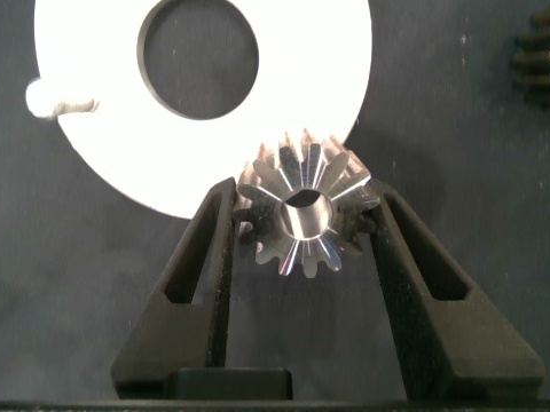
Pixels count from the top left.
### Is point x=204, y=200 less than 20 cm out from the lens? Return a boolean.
True

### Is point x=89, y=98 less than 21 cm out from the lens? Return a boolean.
True

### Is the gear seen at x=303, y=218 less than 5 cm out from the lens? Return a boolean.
False

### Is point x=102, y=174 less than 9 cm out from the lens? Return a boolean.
False

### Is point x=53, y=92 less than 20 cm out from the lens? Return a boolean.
True

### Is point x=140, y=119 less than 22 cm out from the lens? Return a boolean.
True

